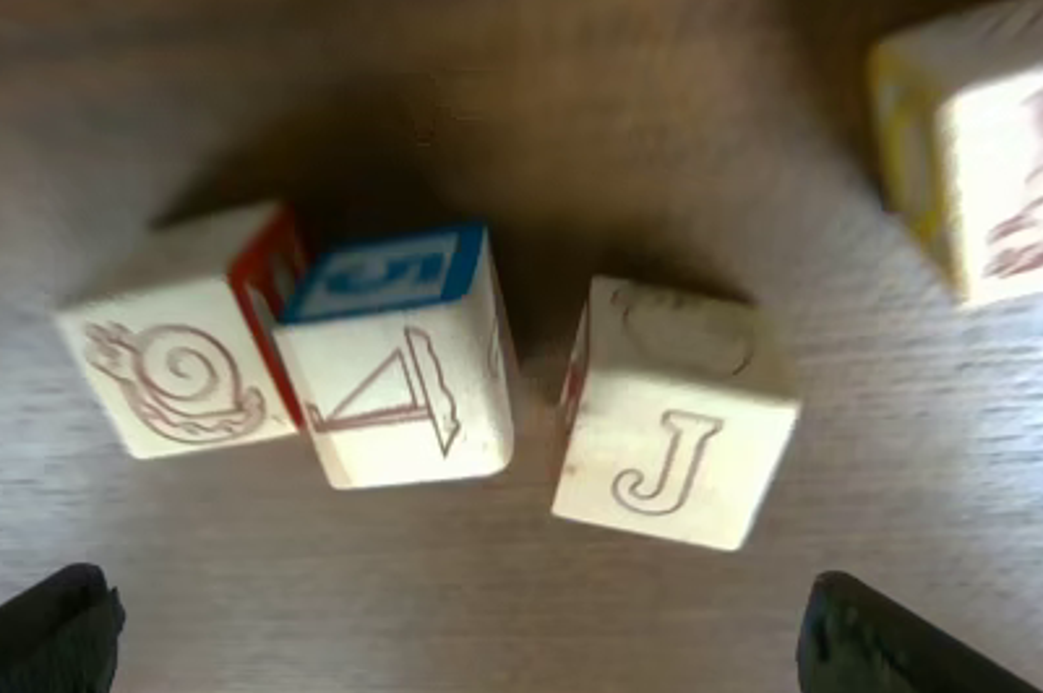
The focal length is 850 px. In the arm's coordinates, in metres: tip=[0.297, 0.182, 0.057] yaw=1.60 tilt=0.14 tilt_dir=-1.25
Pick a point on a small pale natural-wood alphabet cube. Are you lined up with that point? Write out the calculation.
Small pale natural-wood alphabet cube: pixel (679, 405)
Going straight down, the gripper lands at: (487, 428)
Gap right in the image ≈ 0.027 m
Gap up in the image ≈ 0.007 m
Image right, in the arm's axes = (cos(yaw), sin(yaw)) = (cos(1.60), sin(1.60)) = (-0.029, 1.000)
Image up, in the arm's axes = (-sin(yaw), cos(yaw)) = (-1.000, -0.029)
Move = gap right × image right + gap up × image up = 0.027 × (-0.029, 1.000) + 0.007 × (-1.000, -0.029) = (-0.008, 0.027) m
New position = tip + move = (0.297, 0.182) + (-0.008, 0.027) = (0.289, 0.209) m
Distance to move = √((-0.008)² + 0.027²) = 0.028 m
Lined up (within 0.02 m)? 0.028 ≥ 0.02, so no
